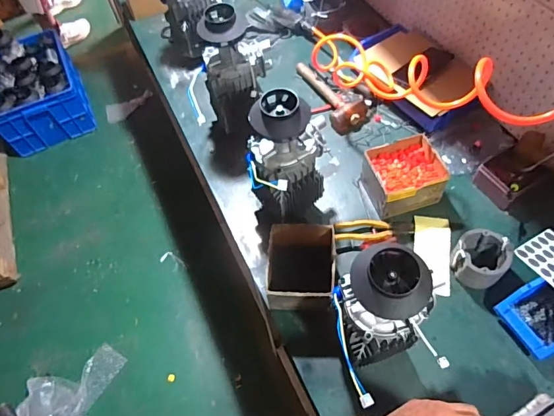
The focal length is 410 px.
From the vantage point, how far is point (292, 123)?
28.20 inches

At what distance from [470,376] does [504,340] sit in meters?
0.104

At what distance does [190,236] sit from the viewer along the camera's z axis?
5.734 feet

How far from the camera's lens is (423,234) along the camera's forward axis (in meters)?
0.919

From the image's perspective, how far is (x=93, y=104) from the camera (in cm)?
227.1

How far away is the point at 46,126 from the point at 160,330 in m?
1.184

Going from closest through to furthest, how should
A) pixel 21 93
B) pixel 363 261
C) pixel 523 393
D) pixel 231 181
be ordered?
pixel 363 261 → pixel 523 393 → pixel 231 181 → pixel 21 93

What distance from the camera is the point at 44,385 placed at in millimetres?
1412

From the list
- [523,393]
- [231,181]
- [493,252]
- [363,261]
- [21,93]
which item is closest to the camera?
[363,261]

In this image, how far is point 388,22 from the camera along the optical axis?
130.9 cm

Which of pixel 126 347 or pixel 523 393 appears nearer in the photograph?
pixel 523 393

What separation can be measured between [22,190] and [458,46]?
1938 millimetres

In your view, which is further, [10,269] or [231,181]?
[10,269]

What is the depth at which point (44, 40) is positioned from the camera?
2.167 metres

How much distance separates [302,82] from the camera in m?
1.210

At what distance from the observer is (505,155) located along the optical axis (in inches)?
39.80

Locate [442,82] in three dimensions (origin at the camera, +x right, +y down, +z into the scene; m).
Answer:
(0.428, -0.324, 1.061)

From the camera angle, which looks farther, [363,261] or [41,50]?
[41,50]

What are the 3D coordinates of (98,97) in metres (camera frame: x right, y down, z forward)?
(-1.007, -0.624, 2.321)

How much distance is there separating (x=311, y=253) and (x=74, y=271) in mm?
1267

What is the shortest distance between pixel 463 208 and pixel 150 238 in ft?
4.201

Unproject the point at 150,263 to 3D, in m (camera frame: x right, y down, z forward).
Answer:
(-0.530, 0.230, 1.718)

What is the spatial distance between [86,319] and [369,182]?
1.254 metres
